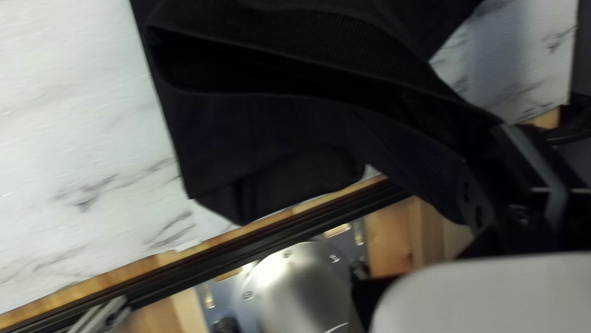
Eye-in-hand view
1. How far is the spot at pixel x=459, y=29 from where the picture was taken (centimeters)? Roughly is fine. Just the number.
47
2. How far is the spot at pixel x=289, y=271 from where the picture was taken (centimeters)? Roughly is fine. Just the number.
46
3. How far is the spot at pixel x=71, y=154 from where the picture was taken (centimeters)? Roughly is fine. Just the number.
37
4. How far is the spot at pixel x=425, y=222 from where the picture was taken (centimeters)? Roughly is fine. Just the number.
56
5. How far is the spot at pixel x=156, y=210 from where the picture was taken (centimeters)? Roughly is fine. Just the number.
42
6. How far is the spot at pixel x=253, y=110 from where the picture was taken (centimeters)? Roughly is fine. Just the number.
40
